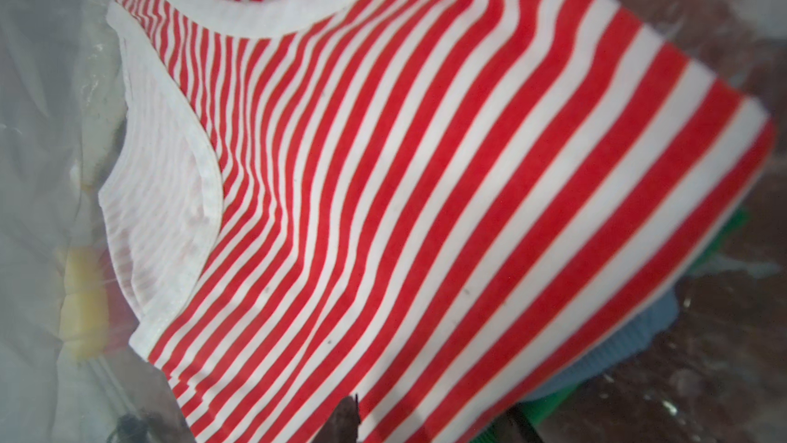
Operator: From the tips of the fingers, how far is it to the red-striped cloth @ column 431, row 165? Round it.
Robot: 7 cm
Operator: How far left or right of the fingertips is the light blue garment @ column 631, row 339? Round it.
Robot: right by 4 cm
